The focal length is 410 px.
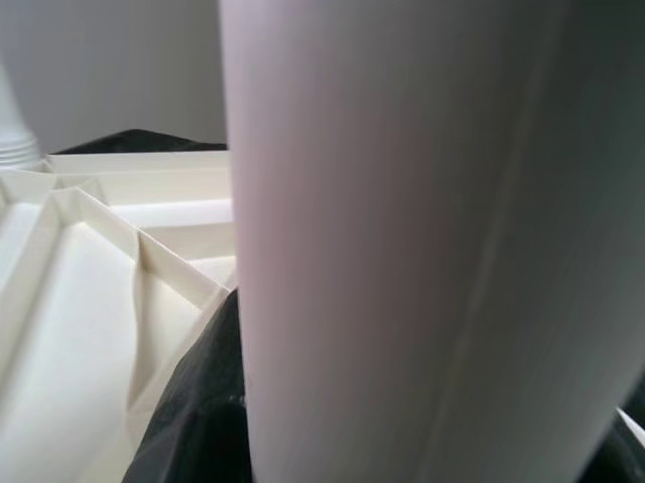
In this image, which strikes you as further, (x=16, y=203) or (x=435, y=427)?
(x=16, y=203)

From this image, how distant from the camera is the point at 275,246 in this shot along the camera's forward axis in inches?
2.43

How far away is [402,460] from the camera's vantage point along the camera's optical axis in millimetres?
65

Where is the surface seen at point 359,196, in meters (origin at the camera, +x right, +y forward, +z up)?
(0.005, 0.052, 0.005)

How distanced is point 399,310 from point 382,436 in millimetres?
22

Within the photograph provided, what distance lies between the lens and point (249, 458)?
0.067m

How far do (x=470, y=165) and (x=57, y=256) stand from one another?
0.320 meters

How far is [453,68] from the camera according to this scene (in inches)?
1.77

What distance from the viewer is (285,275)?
61mm

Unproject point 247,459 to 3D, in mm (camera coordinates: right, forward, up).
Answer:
(-12, 66, -36)

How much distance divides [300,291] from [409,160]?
25 millimetres

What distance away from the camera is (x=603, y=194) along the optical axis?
49mm

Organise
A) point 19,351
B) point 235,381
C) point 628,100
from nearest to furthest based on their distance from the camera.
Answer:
point 628,100, point 235,381, point 19,351

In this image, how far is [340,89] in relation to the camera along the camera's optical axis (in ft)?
0.165

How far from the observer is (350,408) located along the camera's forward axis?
0.063 metres

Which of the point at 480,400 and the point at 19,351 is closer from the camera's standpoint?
the point at 480,400

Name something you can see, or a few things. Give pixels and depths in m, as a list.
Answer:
- leg (403, 242): 0.053 m
